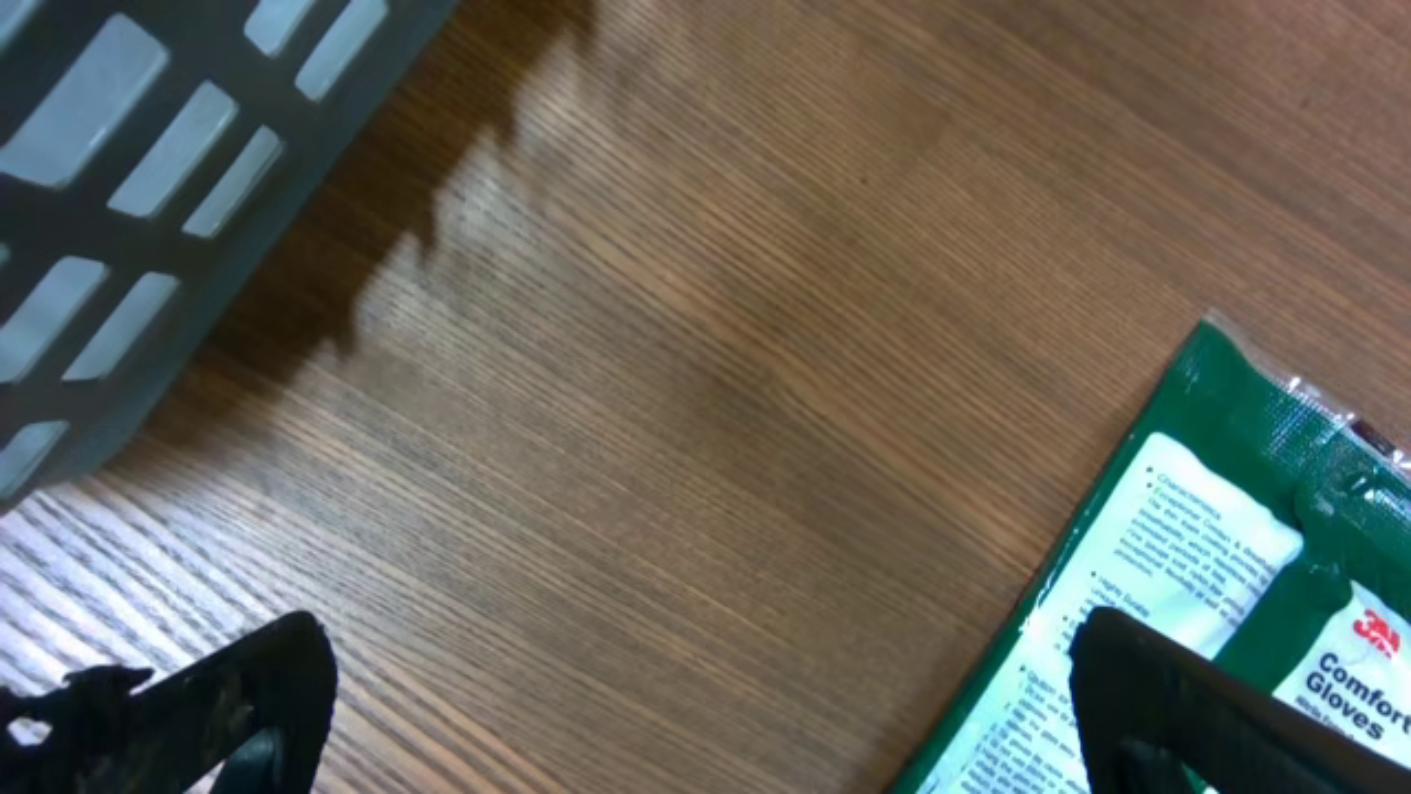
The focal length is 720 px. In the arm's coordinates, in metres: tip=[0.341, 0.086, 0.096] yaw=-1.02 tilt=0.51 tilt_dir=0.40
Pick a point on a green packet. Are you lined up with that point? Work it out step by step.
Green packet: at (1182, 541)
Going straight down, the gripper lands at: (673, 535)
Error right in the picture ≈ 0.144 m
Error up in the picture ≈ 0.000 m
Picture right, in the arm's axes = (cos(yaw), sin(yaw)) = (cos(-1.02), sin(-1.02)) = (0.523, -0.852)
Picture up, in the arm's axes = (-sin(yaw), cos(yaw)) = (0.852, 0.523)
Move = error right × picture right + error up × picture up = 0.144 × (0.523, -0.852) + 0.000 × (0.852, 0.523) = (0.075, -0.123) m
Goal = tip + move = (0.341, 0.086) + (0.075, -0.123) = (0.416, -0.037) m
Distance to move = √(0.075² + (-0.123)²) = 0.144 m
Lined up (within 0.02 m)? 0.144 ≥ 0.02, so no
